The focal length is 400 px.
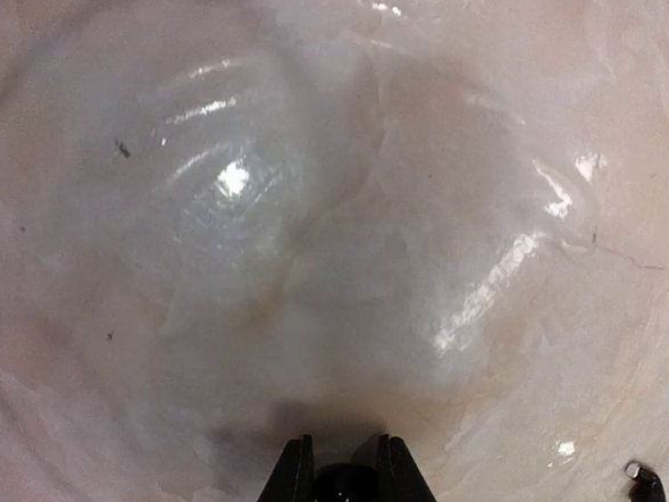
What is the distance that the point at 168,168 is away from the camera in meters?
0.080

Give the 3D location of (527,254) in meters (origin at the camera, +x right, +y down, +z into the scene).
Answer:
(0.045, 0.001, 0.087)

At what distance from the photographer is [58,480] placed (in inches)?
3.85

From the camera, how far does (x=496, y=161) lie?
3.23 inches

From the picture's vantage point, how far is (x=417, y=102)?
7.9 cm

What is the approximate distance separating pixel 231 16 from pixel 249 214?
44 mm

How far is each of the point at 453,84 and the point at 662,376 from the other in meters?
0.114

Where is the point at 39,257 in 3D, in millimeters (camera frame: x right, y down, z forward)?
(-75, 1, 83)

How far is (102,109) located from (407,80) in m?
0.068

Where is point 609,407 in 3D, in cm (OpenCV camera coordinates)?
(8.5, 4.8, 9.7)

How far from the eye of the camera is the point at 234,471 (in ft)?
0.316

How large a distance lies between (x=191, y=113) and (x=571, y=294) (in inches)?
3.92

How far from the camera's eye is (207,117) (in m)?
0.079

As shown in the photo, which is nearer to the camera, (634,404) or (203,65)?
(203,65)

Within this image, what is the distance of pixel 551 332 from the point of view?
91 millimetres

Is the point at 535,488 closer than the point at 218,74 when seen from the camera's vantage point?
No

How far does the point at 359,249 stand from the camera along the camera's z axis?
0.085 meters

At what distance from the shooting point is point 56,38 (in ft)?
0.237

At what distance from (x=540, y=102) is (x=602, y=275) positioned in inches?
1.85

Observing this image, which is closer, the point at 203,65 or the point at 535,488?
the point at 203,65

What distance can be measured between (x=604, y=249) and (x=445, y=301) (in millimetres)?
46
